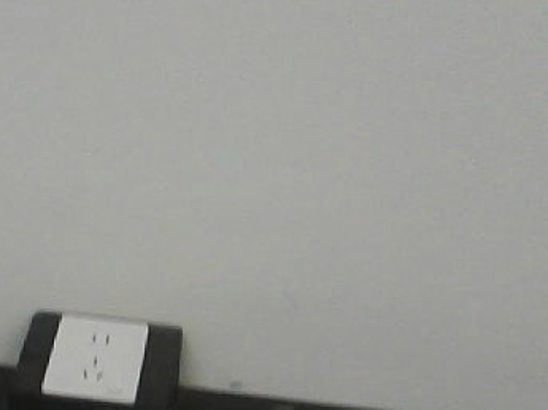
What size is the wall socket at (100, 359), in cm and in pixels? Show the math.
Physical size ~ 8.5 cm
Endpoints: (51, 354), (141, 364)
Size in pixels = sqrt((141 - 51)**2 + (364 - 354)**2) = 91 px
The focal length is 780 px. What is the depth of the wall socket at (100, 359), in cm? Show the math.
Distance from the camera = focal length * physical size / size in pixels = 780 * 8.5 / 91 = 72.9 cm
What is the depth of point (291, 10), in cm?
67.6
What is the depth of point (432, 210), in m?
0.716
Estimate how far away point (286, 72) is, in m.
0.692
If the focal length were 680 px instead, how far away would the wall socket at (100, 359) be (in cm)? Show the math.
Distance from the camera = focal length * physical size / size in pixels = 680 * 8.5 / 91 = 63.5 cm
